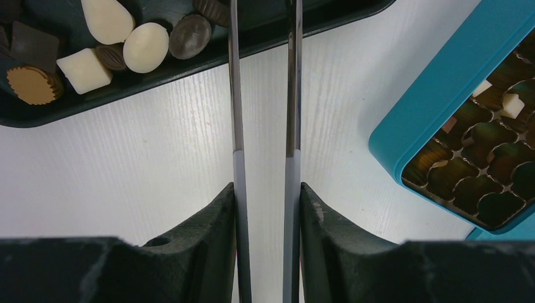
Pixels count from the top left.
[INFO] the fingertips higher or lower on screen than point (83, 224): higher
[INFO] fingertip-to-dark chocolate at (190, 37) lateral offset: left 5.6 cm
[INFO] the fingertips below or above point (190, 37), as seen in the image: below
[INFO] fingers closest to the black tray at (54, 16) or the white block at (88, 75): the white block
